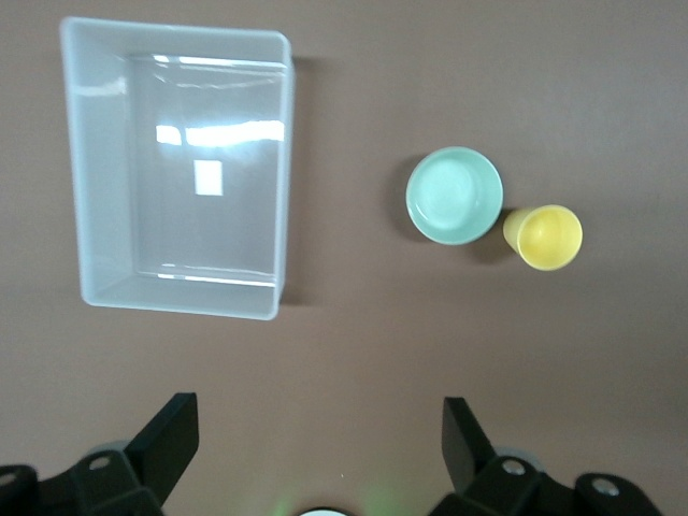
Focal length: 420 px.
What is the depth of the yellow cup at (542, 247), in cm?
50.5
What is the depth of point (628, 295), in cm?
58.7
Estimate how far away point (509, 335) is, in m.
0.60
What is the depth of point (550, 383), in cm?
61.7
